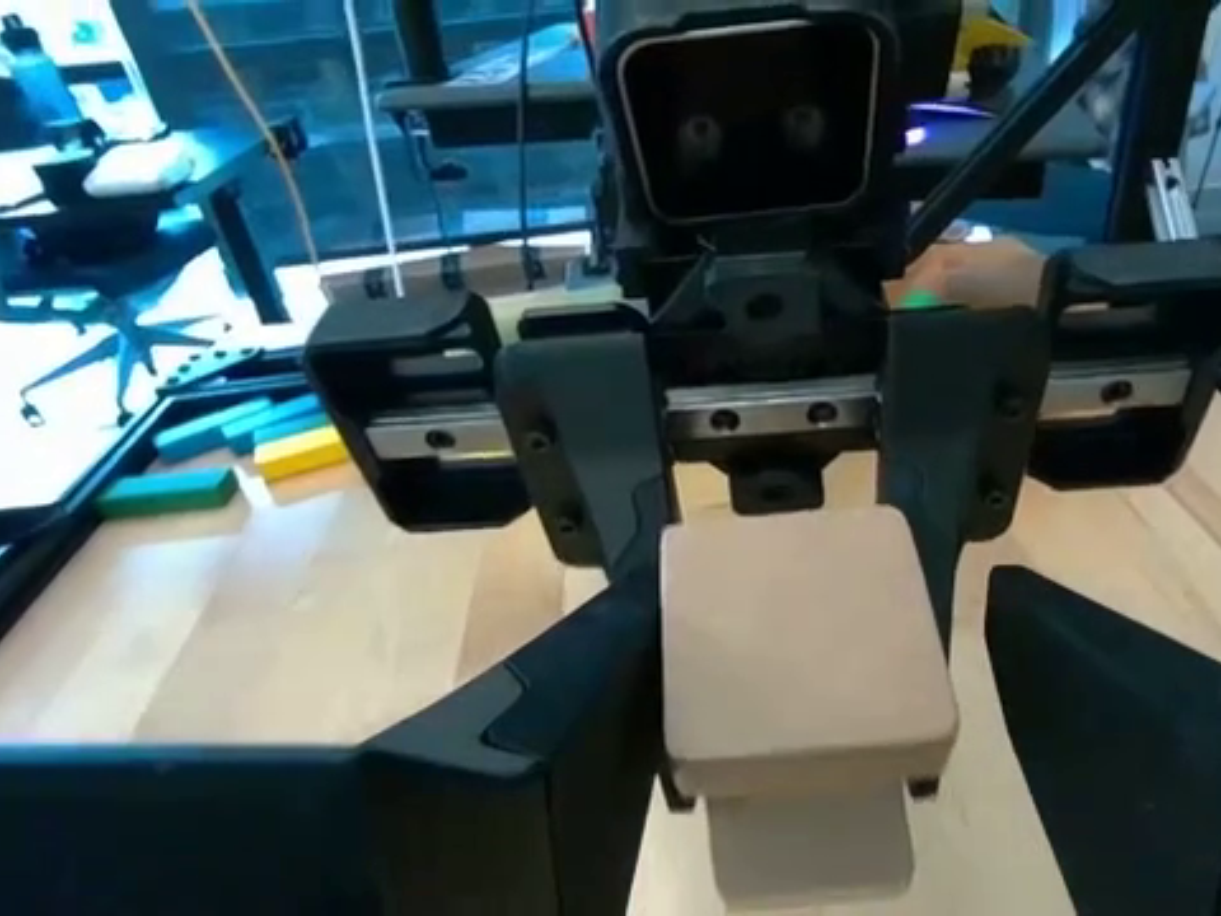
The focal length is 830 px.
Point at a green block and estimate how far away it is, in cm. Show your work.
Pixel: (176, 492)
Endpoints: (97, 501), (238, 484)
Size in the image = √((238 - 97)² + (501 - 484)²) = 142 px
True size ≈ 8.3 cm
Depth = focal length · true size / size in the image = 830 · 8.3 / 142 = 48.5 cm
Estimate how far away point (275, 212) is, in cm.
232.4
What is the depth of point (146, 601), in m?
0.434
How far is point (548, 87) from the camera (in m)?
0.902
